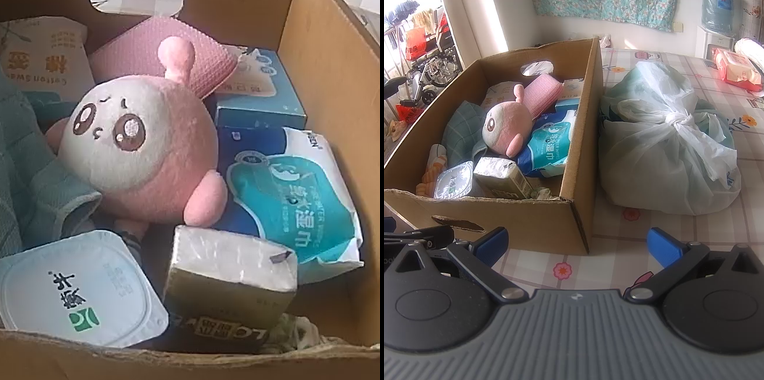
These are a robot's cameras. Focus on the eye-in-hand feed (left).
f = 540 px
[request] Depth estimate for the yogurt cup at (79, 299), please. Answer in a sentence.
[reply] The yogurt cup at (79, 299) lies at roughly 8.6 in from the camera.
[request] How far does the tissue pack at (232, 272) lie from the point of view of this shot? Answer in a sentence.
[reply] The tissue pack at (232, 272) is at a depth of 8.9 in.
[request] So how far away from us is the pink plush toy at (145, 151) in this picture? Answer in a sentence.
[reply] Measured from the camera, the pink plush toy at (145, 151) is 11.4 in away.
[request] Work out how far the pink plush toy at (145, 151) is from the wet-wipe pack at (296, 203). Answer in a sentence.
[reply] The vector from the pink plush toy at (145, 151) to the wet-wipe pack at (296, 203) has a length of 3.5 in.
